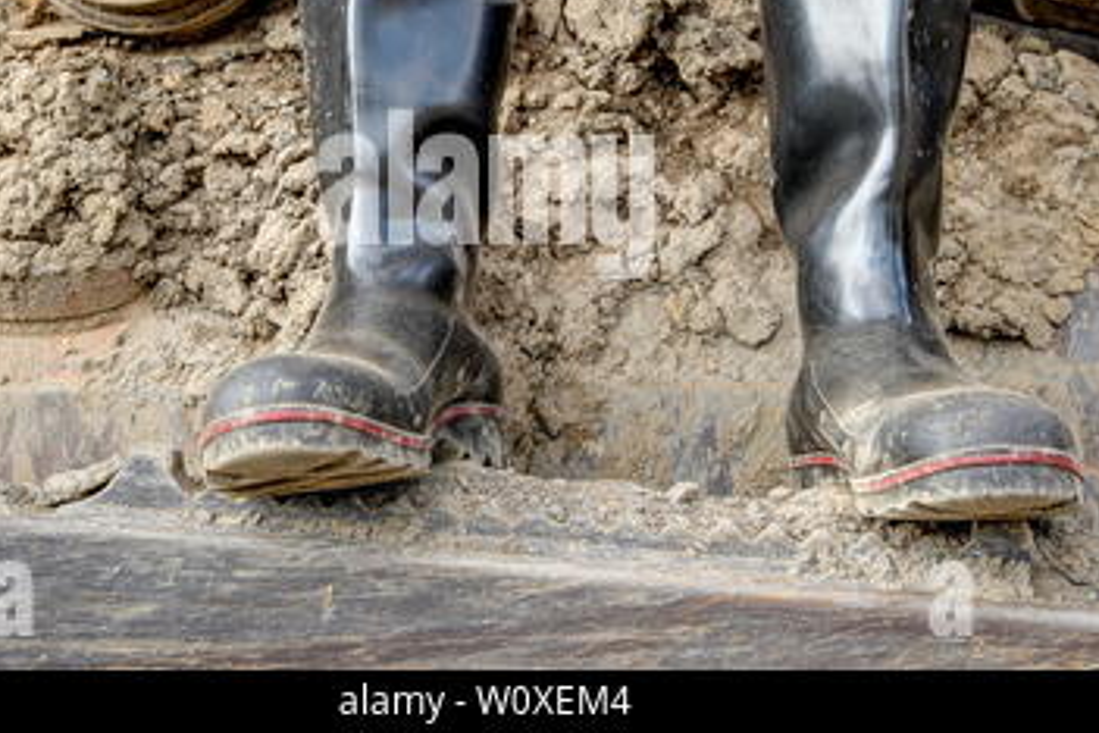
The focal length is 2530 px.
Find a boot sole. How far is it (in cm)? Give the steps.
Location: (336, 449)
Opposite edges: (201, 458), (502, 436)
Size in pixels = sqrt((502 - 201)^2 + (458 - 436)^2) = 302 px
Real size ≈ 16.0 cm
Depth = focal length * real size / size in pixels = 2530 * 16.0 / 302 = 134.0 cm
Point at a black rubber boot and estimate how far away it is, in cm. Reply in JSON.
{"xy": [884, 176], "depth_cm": 146.4}
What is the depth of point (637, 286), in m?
1.770
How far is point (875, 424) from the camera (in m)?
1.376
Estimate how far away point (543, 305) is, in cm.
175.5
